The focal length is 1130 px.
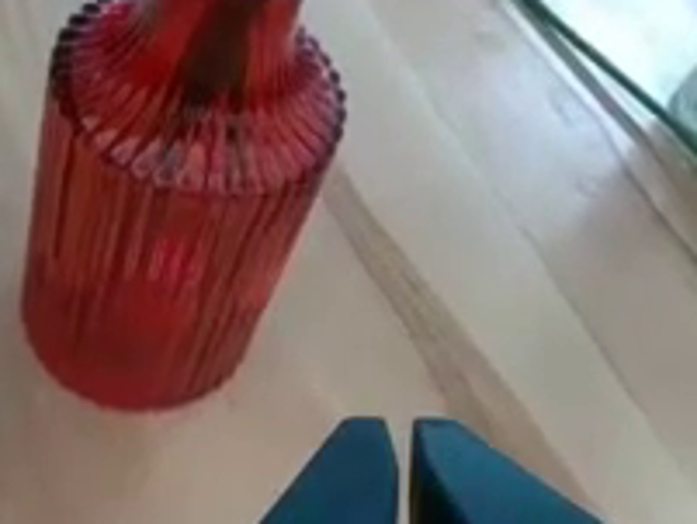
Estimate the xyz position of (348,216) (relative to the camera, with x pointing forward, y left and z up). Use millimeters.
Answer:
(328, 0, 13)

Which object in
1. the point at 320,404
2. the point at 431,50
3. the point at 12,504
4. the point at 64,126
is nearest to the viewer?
the point at 64,126

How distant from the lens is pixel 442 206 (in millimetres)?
342

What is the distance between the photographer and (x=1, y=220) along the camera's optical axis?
292 mm

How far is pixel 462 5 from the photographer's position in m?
0.400

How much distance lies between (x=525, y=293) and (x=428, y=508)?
0.247 meters

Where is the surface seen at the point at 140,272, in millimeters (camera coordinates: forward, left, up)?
(232, 43, -2)

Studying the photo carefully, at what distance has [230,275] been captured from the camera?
235mm

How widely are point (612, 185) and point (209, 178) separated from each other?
0.639 feet

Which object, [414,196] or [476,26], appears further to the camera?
[476,26]

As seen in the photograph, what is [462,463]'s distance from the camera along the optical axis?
93 millimetres

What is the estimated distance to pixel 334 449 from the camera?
0.097m

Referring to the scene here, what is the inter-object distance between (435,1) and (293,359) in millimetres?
161

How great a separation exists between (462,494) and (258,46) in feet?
0.431

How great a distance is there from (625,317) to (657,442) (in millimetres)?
41

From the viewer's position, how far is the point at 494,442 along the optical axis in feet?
0.981

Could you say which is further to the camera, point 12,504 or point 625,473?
point 625,473

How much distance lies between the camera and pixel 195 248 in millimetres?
225

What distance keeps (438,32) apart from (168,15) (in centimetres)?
20.0

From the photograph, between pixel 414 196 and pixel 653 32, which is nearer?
pixel 414 196

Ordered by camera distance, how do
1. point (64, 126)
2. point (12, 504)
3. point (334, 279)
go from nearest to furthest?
point (64, 126), point (12, 504), point (334, 279)

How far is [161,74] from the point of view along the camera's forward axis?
0.671ft

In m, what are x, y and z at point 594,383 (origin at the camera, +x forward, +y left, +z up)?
(0.320, -0.069, -0.034)
